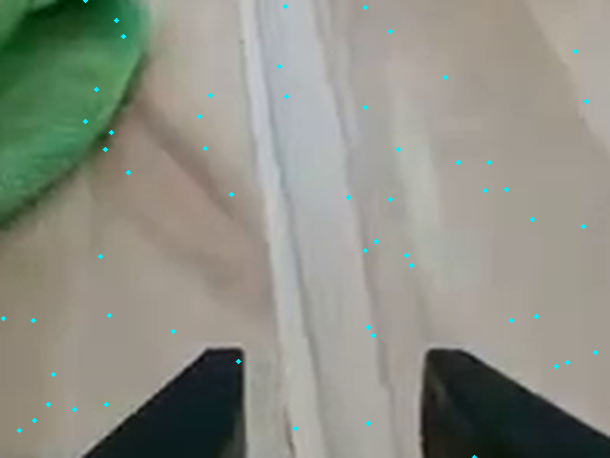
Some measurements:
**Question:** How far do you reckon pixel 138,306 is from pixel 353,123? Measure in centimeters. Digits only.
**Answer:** 9.9

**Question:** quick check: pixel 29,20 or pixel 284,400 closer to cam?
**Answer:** pixel 284,400

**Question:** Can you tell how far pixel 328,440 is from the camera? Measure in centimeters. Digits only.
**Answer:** 23.8

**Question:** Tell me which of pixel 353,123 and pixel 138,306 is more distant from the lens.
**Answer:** pixel 353,123

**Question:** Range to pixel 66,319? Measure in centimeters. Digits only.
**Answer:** 26.9

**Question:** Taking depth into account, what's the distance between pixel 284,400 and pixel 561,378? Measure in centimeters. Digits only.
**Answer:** 6.8

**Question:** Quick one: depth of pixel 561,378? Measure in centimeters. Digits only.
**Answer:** 25.0

